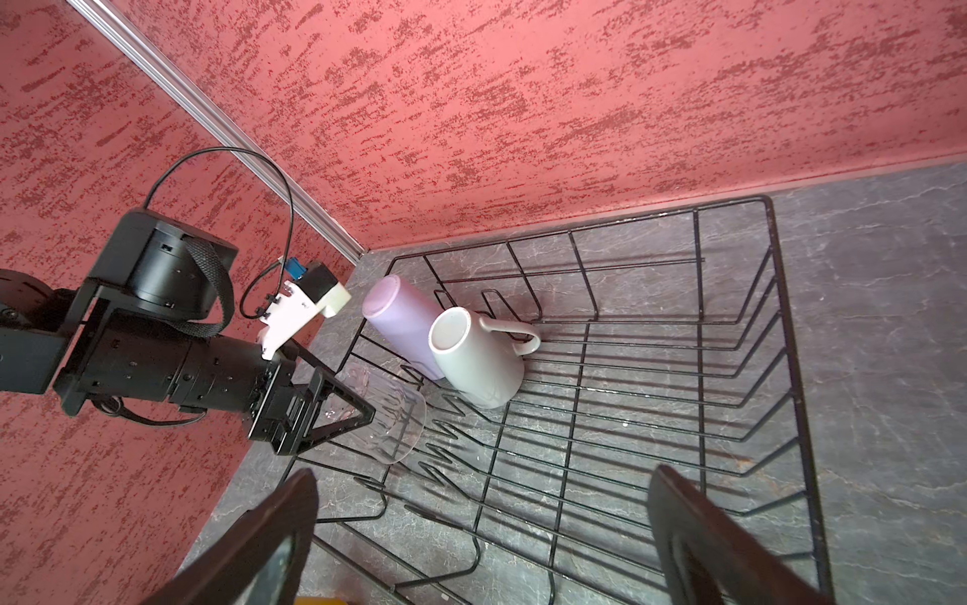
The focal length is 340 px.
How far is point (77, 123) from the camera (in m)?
0.523
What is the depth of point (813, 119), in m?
0.353
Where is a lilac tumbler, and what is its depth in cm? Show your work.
Position in the image: (401, 311)
Opposite edges: (393, 349), (432, 301)
Size in the image = sqrt((432 - 393)^2 + (349 - 301)^2) = 62 px
Physical size ≈ 7.2 cm
Depth = focal length * physical size / size in the image = 340 * 7.2 / 62 = 39.5 cm
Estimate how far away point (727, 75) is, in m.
0.347
